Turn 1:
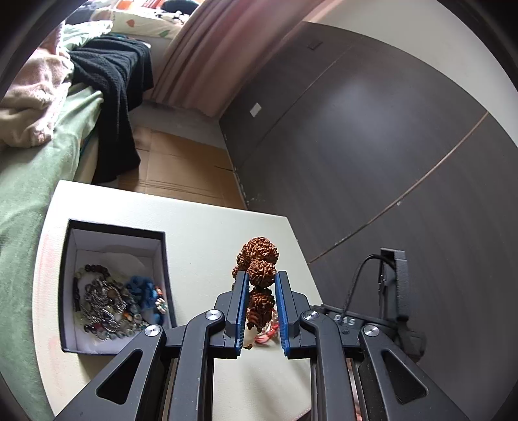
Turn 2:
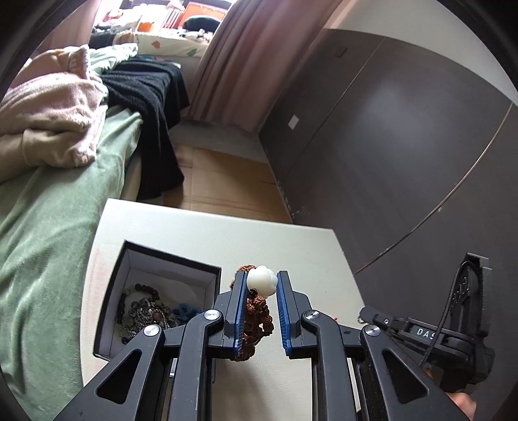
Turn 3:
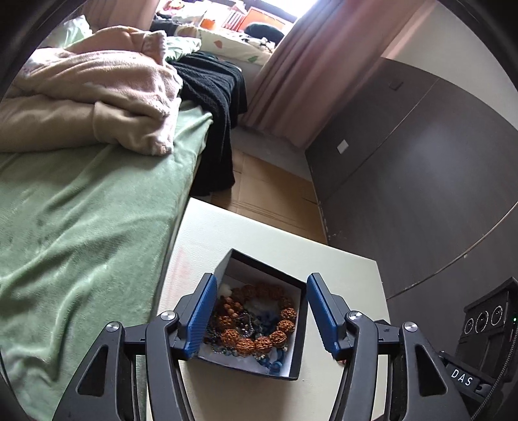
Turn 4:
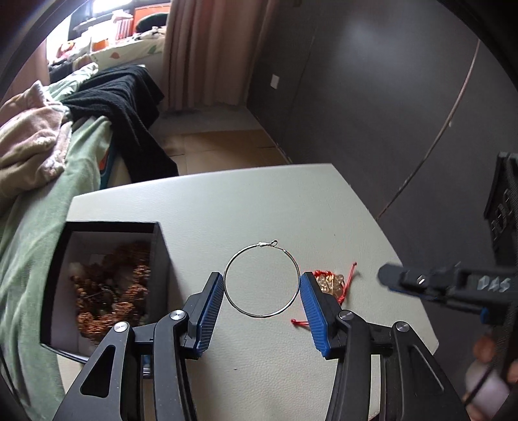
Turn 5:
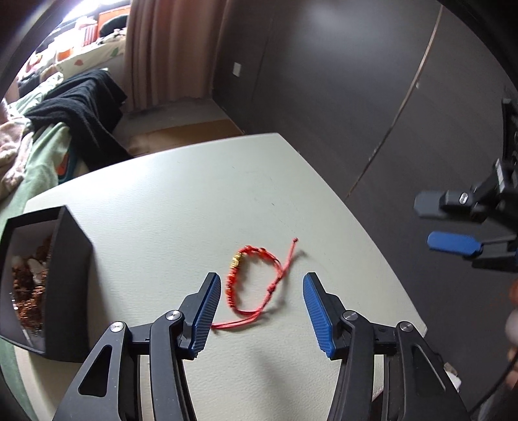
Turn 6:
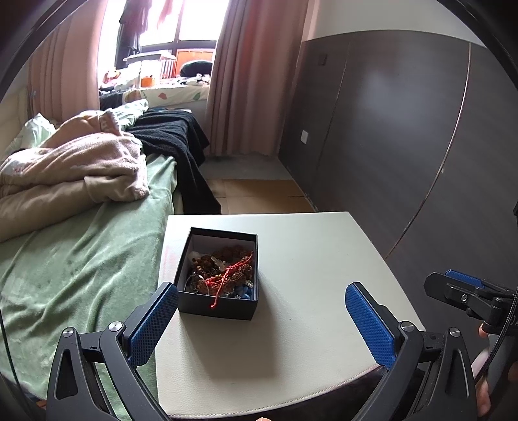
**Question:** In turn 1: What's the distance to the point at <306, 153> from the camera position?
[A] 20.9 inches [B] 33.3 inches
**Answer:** [B] 33.3 inches

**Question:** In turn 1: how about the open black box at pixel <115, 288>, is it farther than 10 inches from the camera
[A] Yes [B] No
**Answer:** [B] No

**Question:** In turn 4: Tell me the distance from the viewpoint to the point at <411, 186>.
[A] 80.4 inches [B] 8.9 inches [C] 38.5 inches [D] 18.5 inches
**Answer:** [D] 18.5 inches

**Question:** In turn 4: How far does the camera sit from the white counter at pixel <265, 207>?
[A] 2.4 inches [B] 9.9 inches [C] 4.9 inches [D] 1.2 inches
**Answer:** [B] 9.9 inches

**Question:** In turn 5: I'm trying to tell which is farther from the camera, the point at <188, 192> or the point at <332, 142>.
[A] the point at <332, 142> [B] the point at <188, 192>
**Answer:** [A] the point at <332, 142>

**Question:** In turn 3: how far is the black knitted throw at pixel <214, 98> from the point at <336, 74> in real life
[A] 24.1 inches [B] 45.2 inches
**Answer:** [B] 45.2 inches

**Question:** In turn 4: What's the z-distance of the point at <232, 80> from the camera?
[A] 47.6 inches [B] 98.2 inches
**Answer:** [A] 47.6 inches

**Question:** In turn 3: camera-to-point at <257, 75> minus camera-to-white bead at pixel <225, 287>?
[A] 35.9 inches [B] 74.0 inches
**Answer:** [A] 35.9 inches

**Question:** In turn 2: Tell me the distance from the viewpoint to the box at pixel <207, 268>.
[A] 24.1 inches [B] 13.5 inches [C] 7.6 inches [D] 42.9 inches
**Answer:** [C] 7.6 inches

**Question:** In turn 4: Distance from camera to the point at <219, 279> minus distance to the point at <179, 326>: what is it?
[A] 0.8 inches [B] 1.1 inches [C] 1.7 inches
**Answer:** [C] 1.7 inches

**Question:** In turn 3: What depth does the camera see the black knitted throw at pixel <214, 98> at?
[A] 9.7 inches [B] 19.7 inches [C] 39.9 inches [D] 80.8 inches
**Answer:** [B] 19.7 inches

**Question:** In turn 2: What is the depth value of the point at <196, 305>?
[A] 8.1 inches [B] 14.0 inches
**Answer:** [A] 8.1 inches

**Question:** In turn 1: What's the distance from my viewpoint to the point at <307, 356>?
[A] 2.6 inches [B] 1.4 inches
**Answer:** [A] 2.6 inches

